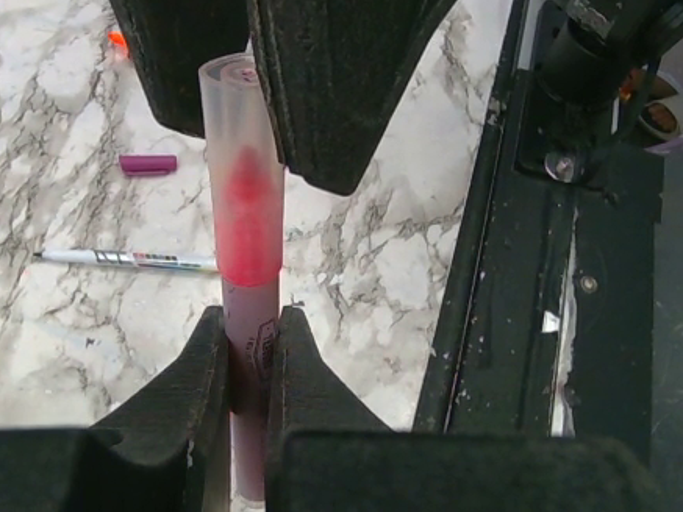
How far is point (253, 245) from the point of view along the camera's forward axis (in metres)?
0.10

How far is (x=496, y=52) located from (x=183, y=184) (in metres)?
0.30

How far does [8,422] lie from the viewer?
0.35 meters

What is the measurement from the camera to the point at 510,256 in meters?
0.45

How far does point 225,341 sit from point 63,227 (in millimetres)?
345

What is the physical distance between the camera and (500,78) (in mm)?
532

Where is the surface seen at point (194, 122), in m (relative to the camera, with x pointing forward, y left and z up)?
(0.108, 0.026, 0.024)

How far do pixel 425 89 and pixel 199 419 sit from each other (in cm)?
47.3

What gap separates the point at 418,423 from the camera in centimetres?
39.0

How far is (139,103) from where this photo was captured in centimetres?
47.1

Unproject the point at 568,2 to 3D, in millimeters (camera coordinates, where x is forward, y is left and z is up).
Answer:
(437, -158, 178)

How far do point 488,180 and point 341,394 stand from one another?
1.355ft

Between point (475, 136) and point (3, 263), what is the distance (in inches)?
14.39

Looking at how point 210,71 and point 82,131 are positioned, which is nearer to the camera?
point 210,71

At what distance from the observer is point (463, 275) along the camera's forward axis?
44.1cm

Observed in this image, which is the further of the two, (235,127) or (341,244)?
(341,244)

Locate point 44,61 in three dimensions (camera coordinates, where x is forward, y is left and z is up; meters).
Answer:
(0.477, 0.243, 0.159)

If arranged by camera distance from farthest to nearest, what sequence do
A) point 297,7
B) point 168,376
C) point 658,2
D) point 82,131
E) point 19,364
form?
point 82,131 → point 658,2 → point 19,364 → point 168,376 → point 297,7

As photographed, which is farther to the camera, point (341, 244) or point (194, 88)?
point (341, 244)

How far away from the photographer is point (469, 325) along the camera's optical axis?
16.71 inches

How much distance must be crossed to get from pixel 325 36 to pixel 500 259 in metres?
0.39

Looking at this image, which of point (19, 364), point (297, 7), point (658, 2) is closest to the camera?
point (297, 7)

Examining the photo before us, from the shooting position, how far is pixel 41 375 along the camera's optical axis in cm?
36.8
